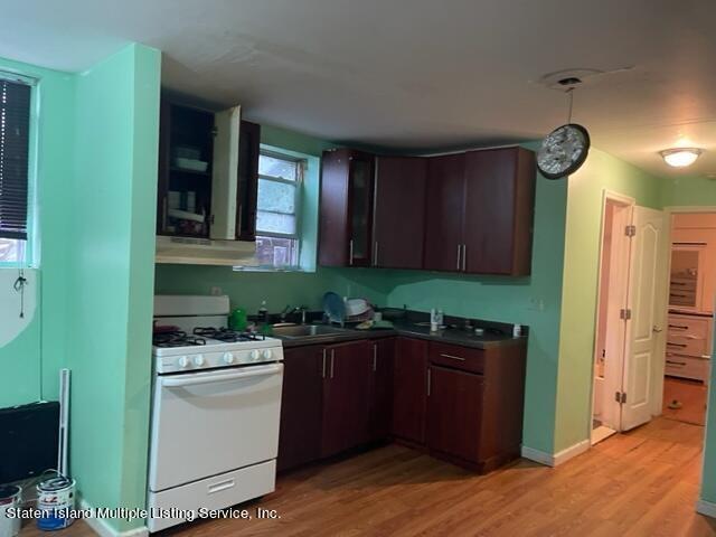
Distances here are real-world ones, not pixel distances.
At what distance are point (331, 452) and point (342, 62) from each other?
2.51 m

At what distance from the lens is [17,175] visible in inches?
110

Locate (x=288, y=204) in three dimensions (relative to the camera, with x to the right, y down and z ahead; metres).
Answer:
(-0.56, -0.52, 4.22)

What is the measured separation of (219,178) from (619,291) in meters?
3.61

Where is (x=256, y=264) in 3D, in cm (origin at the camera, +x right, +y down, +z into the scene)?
(-76, -3, 397)

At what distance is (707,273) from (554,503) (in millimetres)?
5389

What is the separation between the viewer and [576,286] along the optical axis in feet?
12.9

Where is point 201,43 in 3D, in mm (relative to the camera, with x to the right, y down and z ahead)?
(-697, -1007, 2346)

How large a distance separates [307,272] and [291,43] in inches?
87.3

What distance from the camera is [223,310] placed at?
3564 millimetres

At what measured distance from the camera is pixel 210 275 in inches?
143

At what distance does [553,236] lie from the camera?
3826 mm

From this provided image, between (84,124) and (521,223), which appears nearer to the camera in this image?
(84,124)

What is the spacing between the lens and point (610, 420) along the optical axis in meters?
4.76

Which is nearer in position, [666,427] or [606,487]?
[606,487]

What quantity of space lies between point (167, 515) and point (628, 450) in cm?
354

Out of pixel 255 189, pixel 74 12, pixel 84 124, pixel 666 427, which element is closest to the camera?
pixel 74 12

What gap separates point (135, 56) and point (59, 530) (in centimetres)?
232

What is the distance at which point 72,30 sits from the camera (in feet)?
7.47

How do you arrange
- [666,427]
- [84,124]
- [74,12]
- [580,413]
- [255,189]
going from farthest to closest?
[666,427] → [580,413] → [255,189] → [84,124] → [74,12]

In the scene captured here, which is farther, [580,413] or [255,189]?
[580,413]

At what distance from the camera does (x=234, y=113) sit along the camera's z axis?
9.93ft

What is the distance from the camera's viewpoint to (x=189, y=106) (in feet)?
10.1
